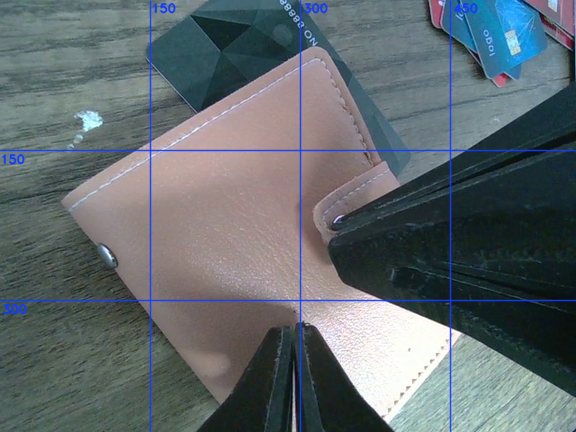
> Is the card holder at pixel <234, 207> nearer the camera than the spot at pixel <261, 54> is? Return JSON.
{"answer": true}
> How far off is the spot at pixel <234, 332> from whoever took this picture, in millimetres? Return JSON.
{"answer_mm": 89}
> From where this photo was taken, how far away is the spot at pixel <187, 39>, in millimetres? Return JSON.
{"answer_mm": 102}
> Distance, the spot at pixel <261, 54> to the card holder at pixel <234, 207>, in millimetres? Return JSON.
{"answer_mm": 55}
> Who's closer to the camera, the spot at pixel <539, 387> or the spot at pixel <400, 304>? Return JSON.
{"answer": "spot at pixel <400, 304>"}
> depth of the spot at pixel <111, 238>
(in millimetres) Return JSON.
{"answer_mm": 79}
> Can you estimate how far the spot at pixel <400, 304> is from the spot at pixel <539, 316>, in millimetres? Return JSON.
{"answer_mm": 28}
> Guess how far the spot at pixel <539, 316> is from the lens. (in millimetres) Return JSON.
{"answer_mm": 73}
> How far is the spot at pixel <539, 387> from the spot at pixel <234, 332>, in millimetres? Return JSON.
{"answer_mm": 167}
